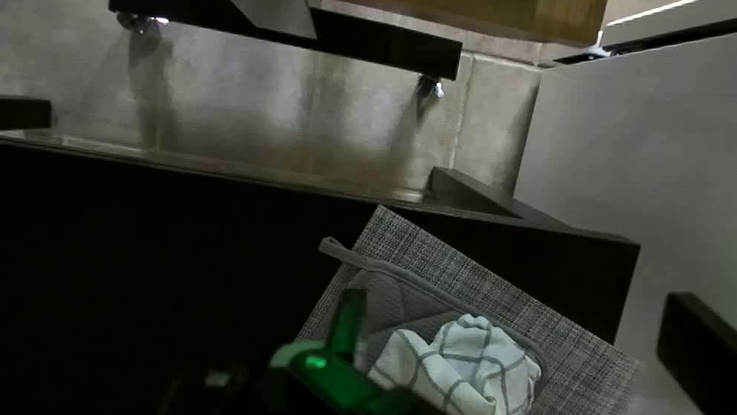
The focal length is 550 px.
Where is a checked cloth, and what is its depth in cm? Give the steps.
Pixel: (479, 375)
Endpoints: (393, 331), (534, 399)
Apparent size = sqrt((534 - 393)^2 + (399 - 331)^2) = 157 px
Actual size: about 13.1 cm
Depth = focal length * actual size / apparent size = 550 * 13.1 / 157 = 45.9 cm
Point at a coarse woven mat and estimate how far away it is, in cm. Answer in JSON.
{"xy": [441, 265], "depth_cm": 47.0}
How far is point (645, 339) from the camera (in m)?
0.699
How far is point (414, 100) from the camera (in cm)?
116.1
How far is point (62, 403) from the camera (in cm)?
46.0
